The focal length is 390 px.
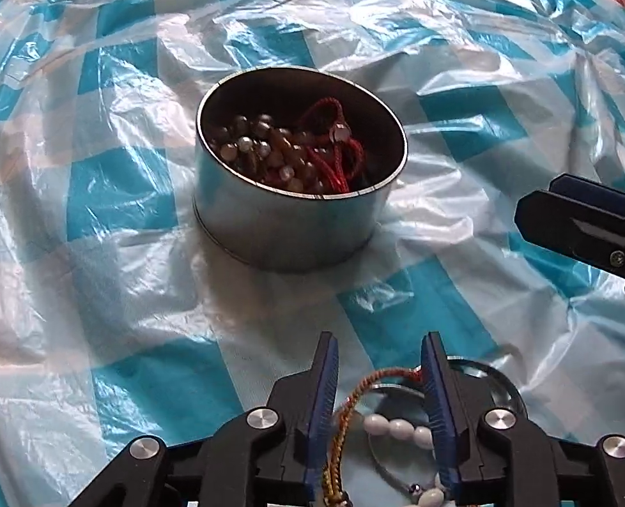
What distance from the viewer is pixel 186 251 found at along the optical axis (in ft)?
0.56

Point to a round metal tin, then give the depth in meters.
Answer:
(289, 219), 0.152 meters

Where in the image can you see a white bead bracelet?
(397,428)

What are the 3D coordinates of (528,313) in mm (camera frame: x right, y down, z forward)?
(102, 30, 167)

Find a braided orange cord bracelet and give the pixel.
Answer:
(371, 385)

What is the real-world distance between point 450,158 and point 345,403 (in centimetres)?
16.5

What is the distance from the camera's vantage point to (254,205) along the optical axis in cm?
14.9

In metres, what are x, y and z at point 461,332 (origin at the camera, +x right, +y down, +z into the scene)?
(0.065, 0.036, 0.163)

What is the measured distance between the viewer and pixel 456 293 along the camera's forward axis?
0.569 feet

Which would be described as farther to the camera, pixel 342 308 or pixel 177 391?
pixel 342 308

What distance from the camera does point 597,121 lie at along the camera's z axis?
249 millimetres

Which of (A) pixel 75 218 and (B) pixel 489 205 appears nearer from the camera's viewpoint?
(A) pixel 75 218

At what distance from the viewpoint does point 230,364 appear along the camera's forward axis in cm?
14.3

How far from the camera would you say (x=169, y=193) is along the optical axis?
0.605 feet

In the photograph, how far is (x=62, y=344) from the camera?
0.14 meters

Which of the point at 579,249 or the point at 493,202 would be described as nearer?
the point at 579,249

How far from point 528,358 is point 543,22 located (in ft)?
1.50

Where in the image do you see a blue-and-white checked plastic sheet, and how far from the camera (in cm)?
[59,213], 16.0 cm

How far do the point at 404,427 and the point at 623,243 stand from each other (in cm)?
10.0

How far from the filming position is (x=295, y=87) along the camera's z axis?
0.20 meters

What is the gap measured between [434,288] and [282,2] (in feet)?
0.88
